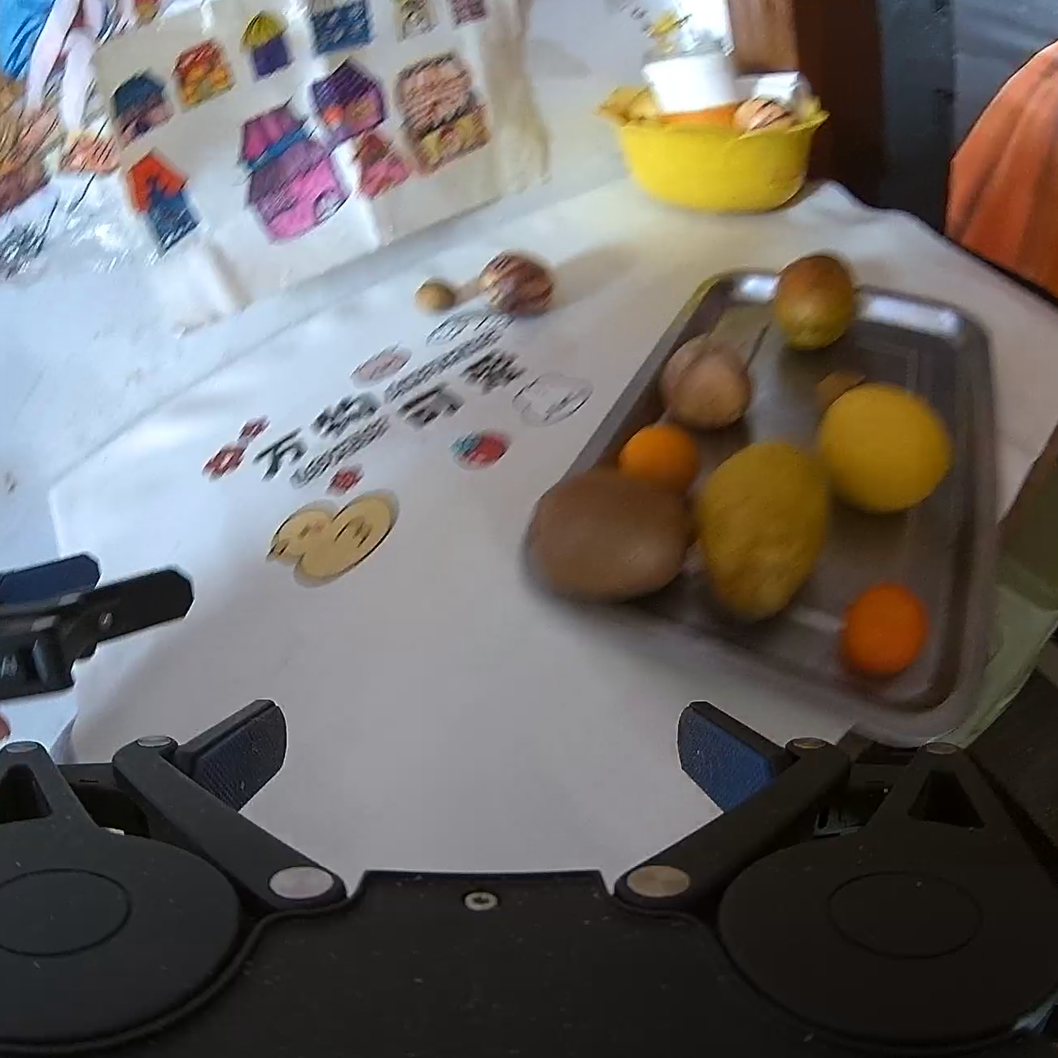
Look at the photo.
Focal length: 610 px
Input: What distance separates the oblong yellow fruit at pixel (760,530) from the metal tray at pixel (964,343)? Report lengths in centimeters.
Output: 24.5 cm.
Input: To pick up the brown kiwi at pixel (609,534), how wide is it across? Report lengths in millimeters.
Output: 61 mm.
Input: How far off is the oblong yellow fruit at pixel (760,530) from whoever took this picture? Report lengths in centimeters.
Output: 20.0 cm.
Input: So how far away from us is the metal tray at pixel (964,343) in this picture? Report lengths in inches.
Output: 10.6 in.
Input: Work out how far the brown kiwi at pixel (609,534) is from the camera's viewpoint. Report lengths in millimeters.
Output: 222 mm.
